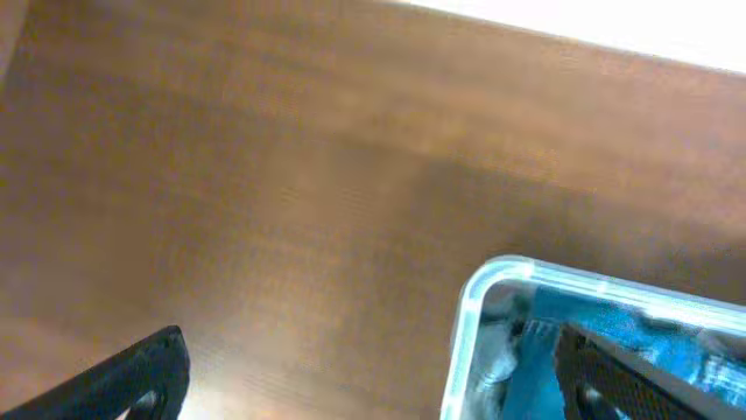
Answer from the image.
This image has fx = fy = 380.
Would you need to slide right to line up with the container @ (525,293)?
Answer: yes
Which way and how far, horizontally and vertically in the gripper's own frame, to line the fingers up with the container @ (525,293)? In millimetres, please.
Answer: right 117 / down 113
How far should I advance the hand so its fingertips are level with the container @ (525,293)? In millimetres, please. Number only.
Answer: 163
